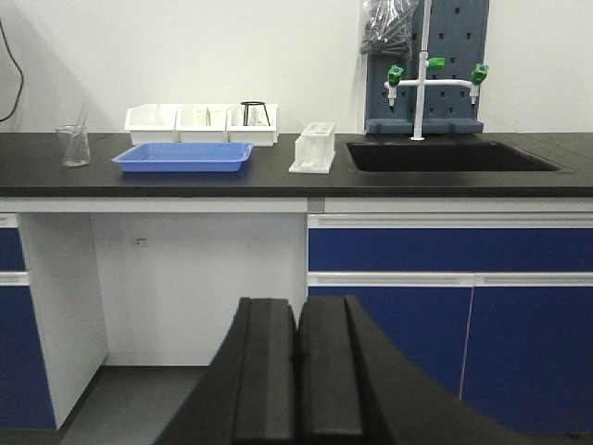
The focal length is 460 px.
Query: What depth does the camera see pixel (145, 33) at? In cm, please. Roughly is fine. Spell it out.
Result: One hundred sixty-one centimetres
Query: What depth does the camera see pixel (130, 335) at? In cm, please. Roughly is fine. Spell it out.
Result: One hundred fifty-four centimetres
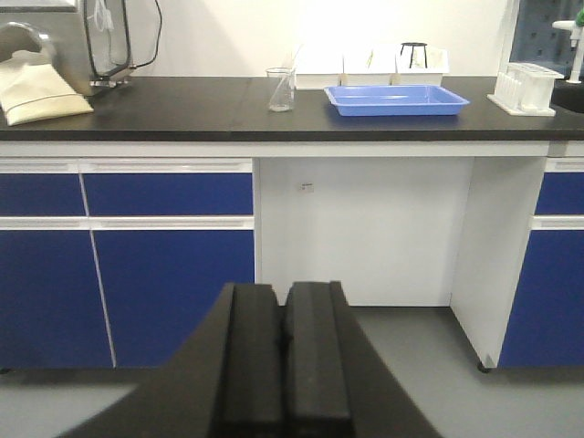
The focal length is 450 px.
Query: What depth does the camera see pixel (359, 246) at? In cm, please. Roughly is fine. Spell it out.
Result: One hundred forty-eight centimetres
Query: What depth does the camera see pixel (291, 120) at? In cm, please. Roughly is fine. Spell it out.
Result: One hundred three centimetres
